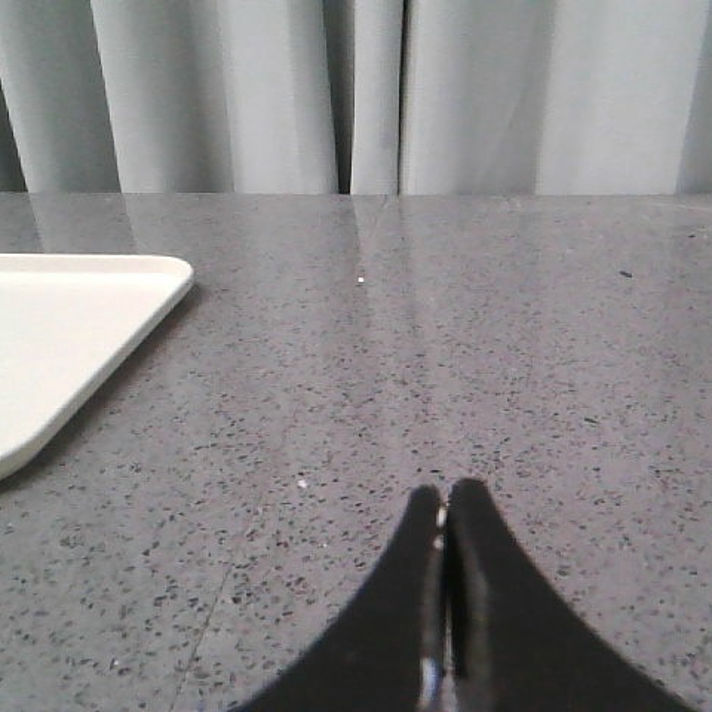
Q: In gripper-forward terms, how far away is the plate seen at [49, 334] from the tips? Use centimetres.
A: Something like 24.5 centimetres.
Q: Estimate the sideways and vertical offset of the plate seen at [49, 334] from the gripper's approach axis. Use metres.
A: It's 0.201 metres left and 0.056 metres down.
